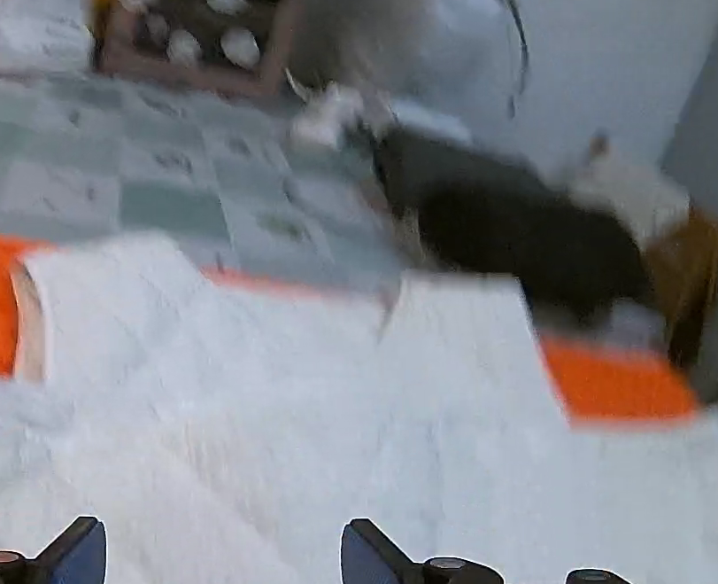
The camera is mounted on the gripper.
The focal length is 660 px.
[request] Check which of the orange mat @ (616, 385) and the white garment @ (254, 428) is farther from the camera.
[reply] the orange mat
[request] Can you tell how far the surface at (182, 402) is from the camera, in cm?
[reply] 31.9 cm
[request] Depth estimate for the surface at (661, 406), please. Use cm.
[reply] 61.2 cm
[request] What's the camera depth reading for the surface at (366, 168), in cm?
[reply] 85.4 cm
[request] camera to the surface at (696, 59) distance pls
Use cm.
[reply] 137.7 cm
[request] How far apart, point to point, are the white garment @ (254, 428) and the orange mat @ (616, 385), in cm?
[reply] 41.4 cm
